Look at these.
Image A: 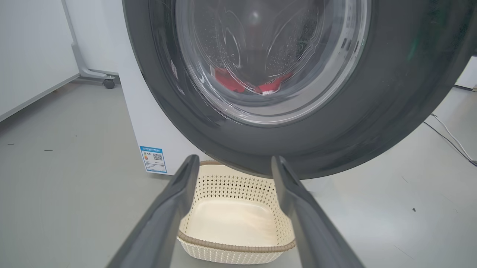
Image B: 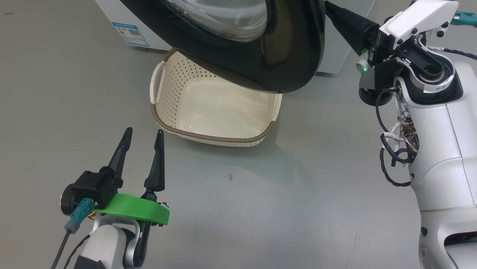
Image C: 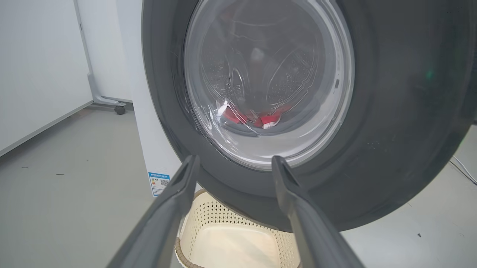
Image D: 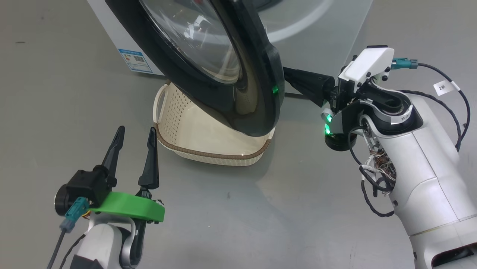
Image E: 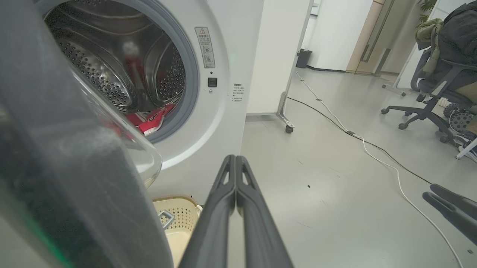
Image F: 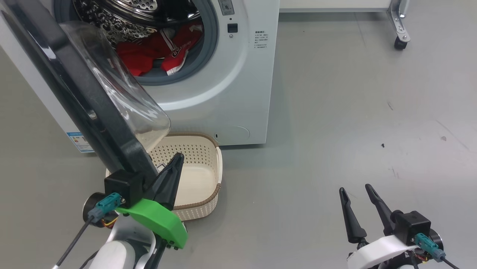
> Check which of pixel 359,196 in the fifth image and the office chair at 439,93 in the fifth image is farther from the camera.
The office chair at 439,93 in the fifth image.
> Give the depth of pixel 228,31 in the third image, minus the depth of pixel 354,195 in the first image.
-29 centimeters.
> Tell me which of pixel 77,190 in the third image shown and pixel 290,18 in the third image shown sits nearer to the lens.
Pixel 290,18 in the third image shown.
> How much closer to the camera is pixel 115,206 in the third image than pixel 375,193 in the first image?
17 centimeters.
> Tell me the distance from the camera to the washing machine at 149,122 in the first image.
51 centimeters.
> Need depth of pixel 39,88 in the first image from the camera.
79 centimeters.
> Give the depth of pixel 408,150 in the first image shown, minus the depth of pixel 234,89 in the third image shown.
53 centimeters.
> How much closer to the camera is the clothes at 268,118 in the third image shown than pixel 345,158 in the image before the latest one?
66 centimeters.
